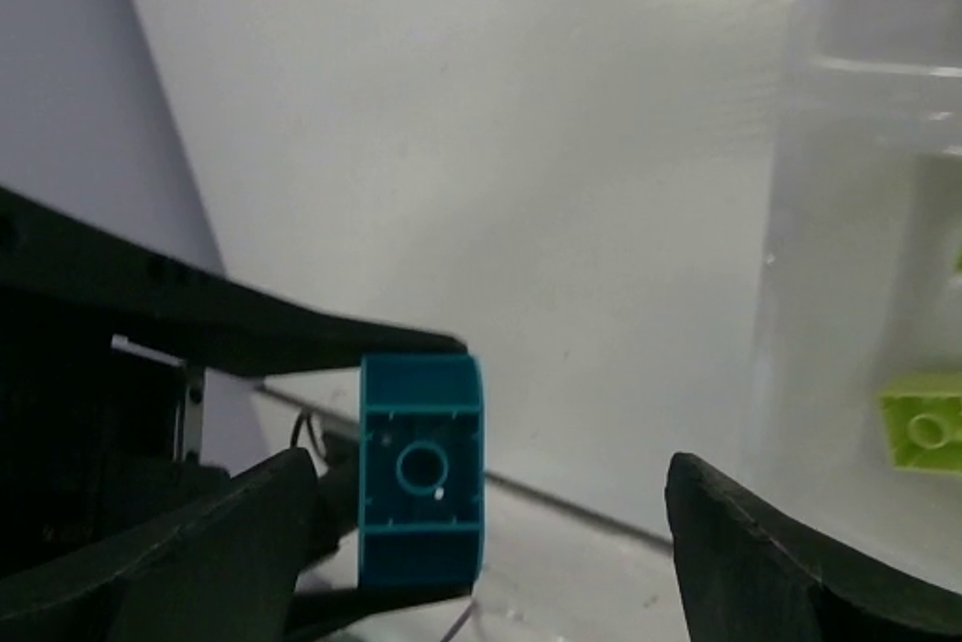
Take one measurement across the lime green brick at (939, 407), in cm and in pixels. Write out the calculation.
Physical size ≈ 3.5 cm
Opposite edges: (938, 372), (942, 471)
Size in the image = √((942 − 938)² + (471 − 372)²) = 99 px
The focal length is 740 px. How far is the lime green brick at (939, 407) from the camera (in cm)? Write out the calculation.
Depth = focal length × physical size / size in the image = 740 × 3.5 / 99 = 26.2 cm
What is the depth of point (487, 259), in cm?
45.6
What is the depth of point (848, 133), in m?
0.18
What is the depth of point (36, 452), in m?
0.16
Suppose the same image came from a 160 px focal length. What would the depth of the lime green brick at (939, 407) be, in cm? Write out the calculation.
Depth = focal length × physical size / size in the image = 160 × 3.5 / 99 = 5.7 cm
